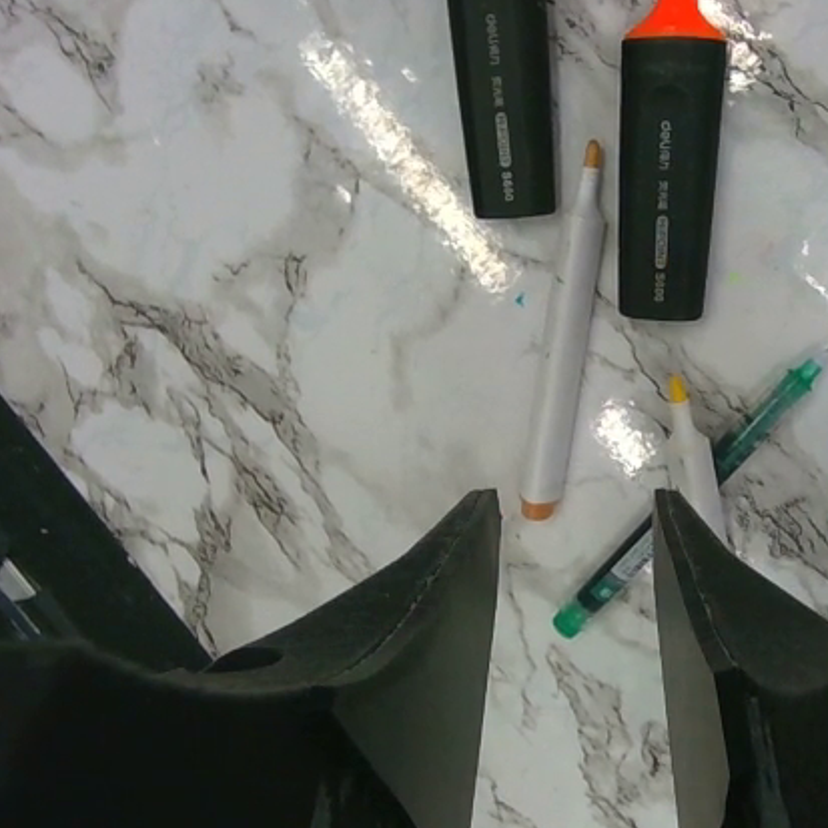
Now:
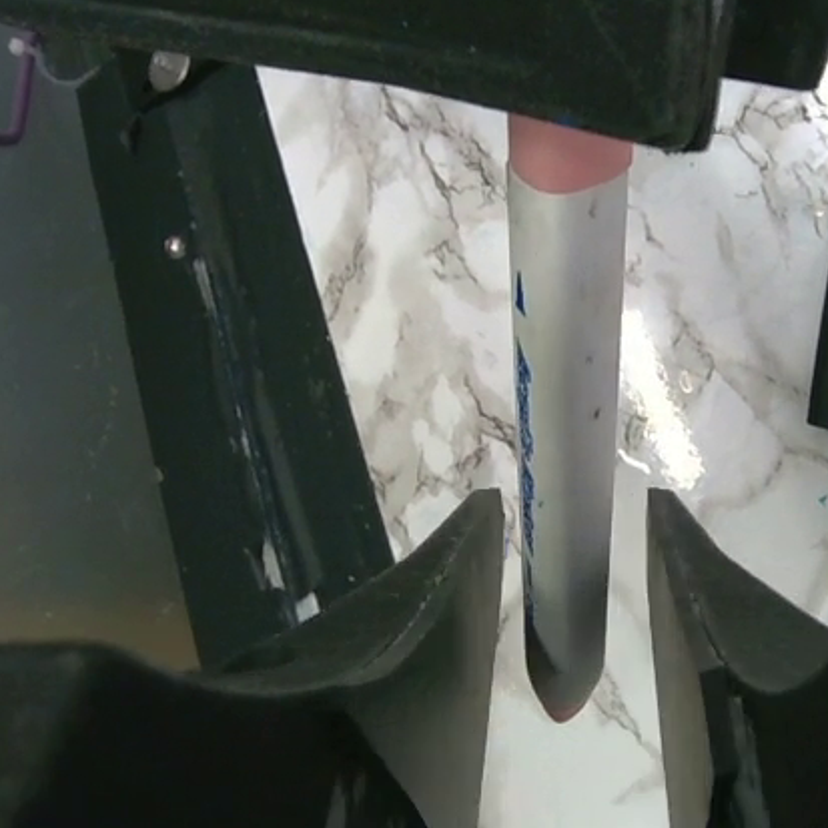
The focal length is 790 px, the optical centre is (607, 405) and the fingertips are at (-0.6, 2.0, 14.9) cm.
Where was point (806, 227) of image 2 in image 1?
out of view
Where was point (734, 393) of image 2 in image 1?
[391, 202]
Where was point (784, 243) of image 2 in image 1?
out of view
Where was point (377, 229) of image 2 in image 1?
out of view
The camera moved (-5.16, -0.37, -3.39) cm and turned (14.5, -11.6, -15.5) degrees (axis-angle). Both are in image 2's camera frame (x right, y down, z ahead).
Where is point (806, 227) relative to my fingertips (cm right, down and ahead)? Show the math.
Match in image 1: out of view, so can't triangulate
Depth ≈ 28.3 cm
Right of the camera = (x − centre x) × depth / focal length = (806 − 607) × 28.3 / 790 = 7.1 cm
Down from the camera = (y − centre y) × depth / focal length = (227 − 405) × 28.3 / 790 = -6.4 cm
Offset = (right, down, depth) − fingertips = (7.1, -6.4, 28.3) − (-0.6, 2.0, 14.9) = (7.7, -8.4, 13.4) cm
Between the fingers? no
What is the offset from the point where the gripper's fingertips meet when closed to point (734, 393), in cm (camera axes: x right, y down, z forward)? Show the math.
Match in image 1: (391, 202)
Lens distortion: small
With the camera's turn undone = (391, 202) rotated by (-14.5, 11.6, 15.5) degrees = (591, 381)
Parallax in x = 591 − 734 = -143 px
Pixels from centre = 591 − 607 = -16 px
Depth = (focal length × move right − pixels from centre × move ahead) / parallax = (790 × (-5.16) − (-16) × (-3.39)) / (-143) = (-4076.4 − 54.24) / (-143) = -4130.64 / (-143) = 28.9 cm
Right of the camera = (x − centre x) × depth / focal length = (734 − 607) × 28.9 / 790 = 4.6 cm
Down from the camera = (y − centre y) × depth / focal length = (393 − 405) × 28.9 / 790 = -0.4 cm
Offset = (right, down, depth) − fingertips = (4.6, -0.4, 28.9) − (-0.6, 2.0, 14.9) = (5.2, -2.4, 14.0) cm
Between the fingers? no
